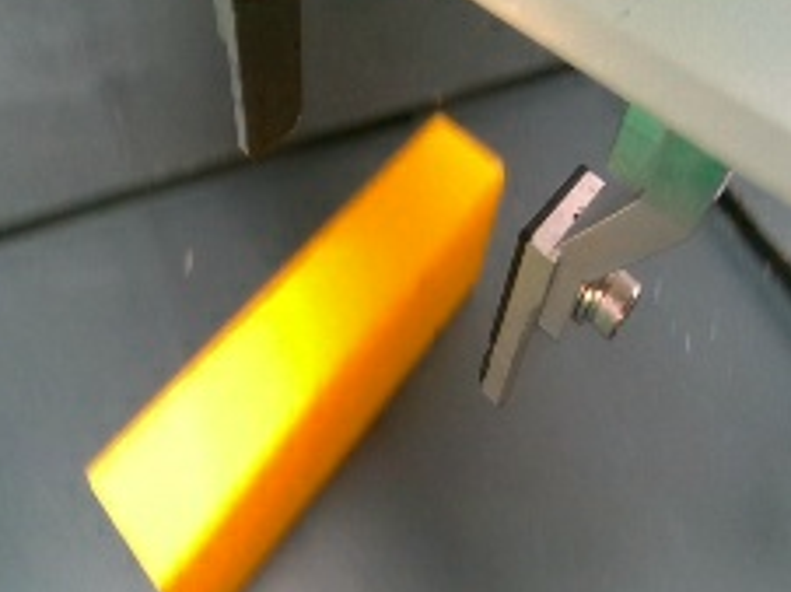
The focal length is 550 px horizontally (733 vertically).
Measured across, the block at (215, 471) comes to 2 in.
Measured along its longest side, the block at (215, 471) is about 6 in.
